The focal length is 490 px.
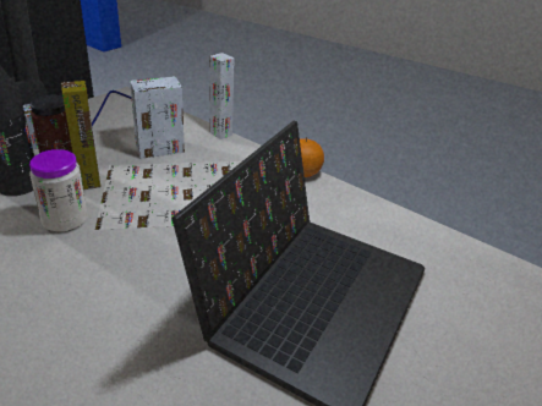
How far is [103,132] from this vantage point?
1.096m

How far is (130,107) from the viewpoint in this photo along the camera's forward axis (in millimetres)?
1214

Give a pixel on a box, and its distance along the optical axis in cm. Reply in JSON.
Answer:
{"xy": [220, 94], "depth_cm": 103.7}

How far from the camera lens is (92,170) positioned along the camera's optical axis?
89.2 centimetres

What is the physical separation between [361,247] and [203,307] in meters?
0.305

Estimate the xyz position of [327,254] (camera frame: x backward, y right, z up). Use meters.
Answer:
(-0.788, 0.089, -0.082)

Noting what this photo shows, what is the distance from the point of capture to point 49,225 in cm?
79.4

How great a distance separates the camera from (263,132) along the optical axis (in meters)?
2.514

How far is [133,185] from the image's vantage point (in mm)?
932

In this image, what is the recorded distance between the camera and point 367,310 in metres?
0.699

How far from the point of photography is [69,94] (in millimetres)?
798

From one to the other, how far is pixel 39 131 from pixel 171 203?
0.273m

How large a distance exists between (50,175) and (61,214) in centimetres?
7.4

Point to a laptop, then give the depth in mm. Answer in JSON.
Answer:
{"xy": [291, 283], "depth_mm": 731}

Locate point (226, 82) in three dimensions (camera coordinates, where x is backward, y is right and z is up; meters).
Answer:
(-1.033, -0.093, 0.256)

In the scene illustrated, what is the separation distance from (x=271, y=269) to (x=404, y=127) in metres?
2.094

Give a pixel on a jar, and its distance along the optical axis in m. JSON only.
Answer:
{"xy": [58, 190], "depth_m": 0.755}
